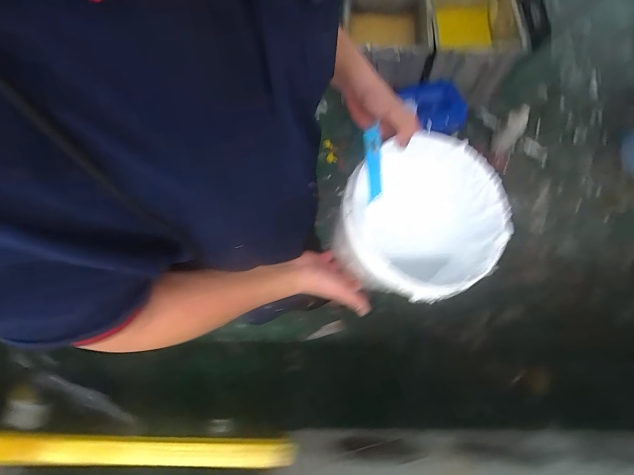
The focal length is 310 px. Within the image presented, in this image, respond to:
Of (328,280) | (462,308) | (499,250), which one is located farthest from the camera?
(462,308)

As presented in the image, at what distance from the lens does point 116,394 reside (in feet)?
3.920

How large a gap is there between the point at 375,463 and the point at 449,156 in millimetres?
409

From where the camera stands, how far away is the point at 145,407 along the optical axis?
1183 millimetres

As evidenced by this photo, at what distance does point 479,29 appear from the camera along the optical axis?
1.454 meters

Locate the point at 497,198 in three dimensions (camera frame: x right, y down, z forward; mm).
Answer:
(250, -54, 426)

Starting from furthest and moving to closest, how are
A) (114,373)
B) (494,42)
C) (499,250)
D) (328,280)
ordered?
(494,42) → (114,373) → (328,280) → (499,250)

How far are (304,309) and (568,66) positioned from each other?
2098 millimetres

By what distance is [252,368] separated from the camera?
129.3cm

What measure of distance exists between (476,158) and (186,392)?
1296 mm

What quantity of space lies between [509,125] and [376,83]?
1.405 m

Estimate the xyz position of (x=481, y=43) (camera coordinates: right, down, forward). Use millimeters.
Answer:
(761, -899, 1424)

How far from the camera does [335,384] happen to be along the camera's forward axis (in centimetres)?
126.9

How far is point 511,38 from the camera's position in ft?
4.346

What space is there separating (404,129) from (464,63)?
1.215 meters

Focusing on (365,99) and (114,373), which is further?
(114,373)

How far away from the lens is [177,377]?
4.063 ft

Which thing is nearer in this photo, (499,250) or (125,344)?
(125,344)

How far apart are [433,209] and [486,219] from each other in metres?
0.082

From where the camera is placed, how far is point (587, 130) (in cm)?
152.9

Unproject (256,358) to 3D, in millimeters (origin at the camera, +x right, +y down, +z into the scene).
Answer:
(-260, 517, 1314)

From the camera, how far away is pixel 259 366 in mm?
1300
